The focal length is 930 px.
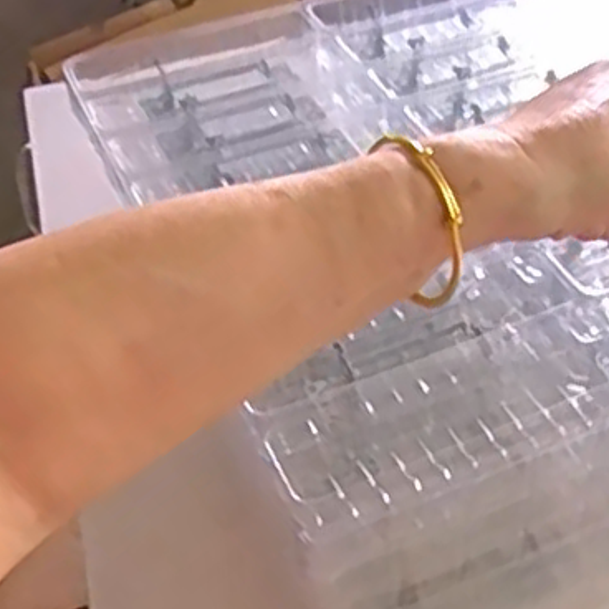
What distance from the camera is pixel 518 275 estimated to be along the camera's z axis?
484mm

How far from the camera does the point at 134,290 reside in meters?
0.323

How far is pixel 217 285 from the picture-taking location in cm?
33.1

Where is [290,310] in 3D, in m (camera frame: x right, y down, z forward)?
(-0.005, 0.003, 0.342)

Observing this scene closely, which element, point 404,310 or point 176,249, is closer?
point 176,249

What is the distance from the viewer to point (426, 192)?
343 millimetres

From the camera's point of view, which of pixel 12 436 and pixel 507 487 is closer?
pixel 12 436

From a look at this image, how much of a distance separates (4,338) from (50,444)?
4.0 cm

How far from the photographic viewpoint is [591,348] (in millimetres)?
446

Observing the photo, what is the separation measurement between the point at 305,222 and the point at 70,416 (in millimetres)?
104

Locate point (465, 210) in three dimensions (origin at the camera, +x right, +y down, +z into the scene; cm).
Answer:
(5.9, -3.4, 34.5)

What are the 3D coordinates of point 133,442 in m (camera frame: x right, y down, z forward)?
(-0.062, 0.050, 0.344)

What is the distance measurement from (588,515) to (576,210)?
162mm

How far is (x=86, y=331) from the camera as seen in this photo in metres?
0.318

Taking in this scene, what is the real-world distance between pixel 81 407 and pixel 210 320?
52 mm

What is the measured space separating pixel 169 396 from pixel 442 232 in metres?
0.115

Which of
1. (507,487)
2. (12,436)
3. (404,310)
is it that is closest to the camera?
(12,436)

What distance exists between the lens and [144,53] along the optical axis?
2.265 ft

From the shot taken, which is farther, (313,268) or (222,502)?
(222,502)

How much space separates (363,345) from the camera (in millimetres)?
465

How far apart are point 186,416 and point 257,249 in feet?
0.227

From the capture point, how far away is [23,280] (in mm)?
316

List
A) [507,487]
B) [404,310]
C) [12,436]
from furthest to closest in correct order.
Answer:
[404,310] > [507,487] > [12,436]
